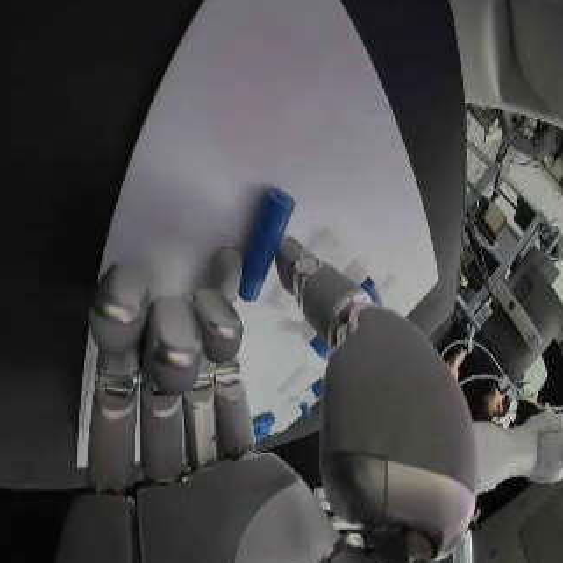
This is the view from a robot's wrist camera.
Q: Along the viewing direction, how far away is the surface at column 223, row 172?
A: About 9.6 centimetres
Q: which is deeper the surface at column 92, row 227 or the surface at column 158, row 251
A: The surface at column 158, row 251
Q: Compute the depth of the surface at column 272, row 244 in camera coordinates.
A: About 12.1 centimetres
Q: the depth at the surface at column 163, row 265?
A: About 10.7 centimetres
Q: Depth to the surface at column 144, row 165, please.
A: About 7.8 centimetres
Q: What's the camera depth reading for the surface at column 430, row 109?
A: About 12.7 centimetres
